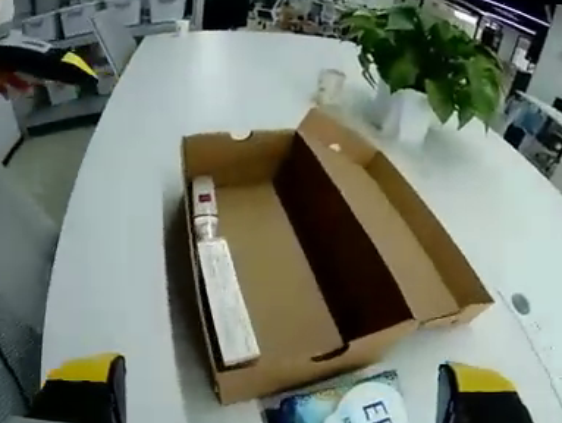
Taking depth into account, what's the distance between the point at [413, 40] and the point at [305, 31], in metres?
5.308 metres

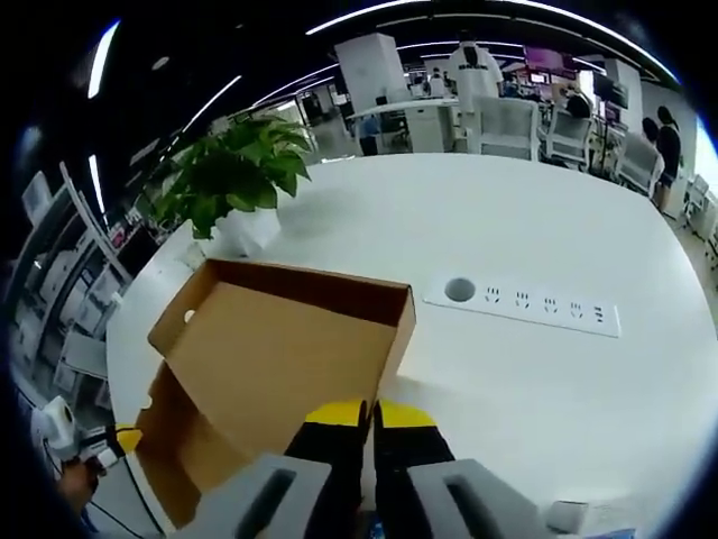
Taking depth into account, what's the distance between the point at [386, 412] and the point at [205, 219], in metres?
0.399 metres

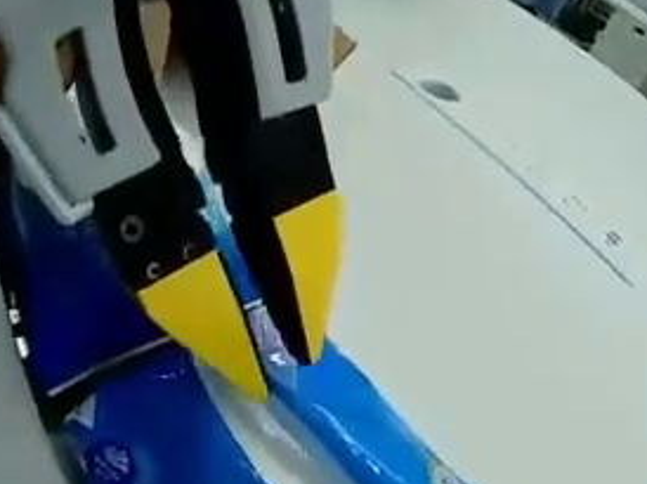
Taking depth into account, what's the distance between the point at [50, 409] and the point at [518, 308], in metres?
0.247 metres

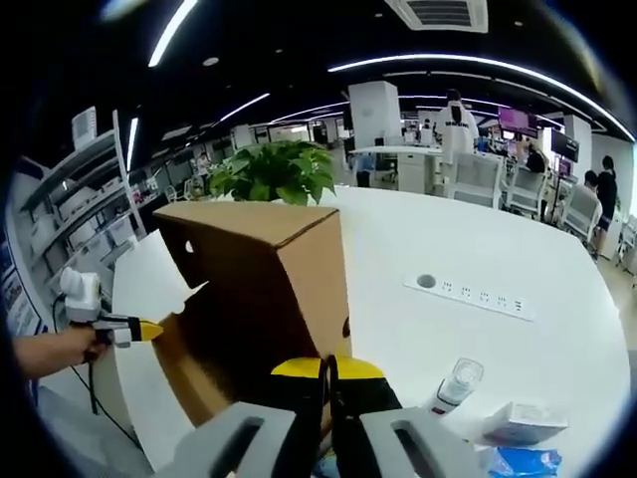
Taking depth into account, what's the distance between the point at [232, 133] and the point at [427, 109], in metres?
5.984 metres

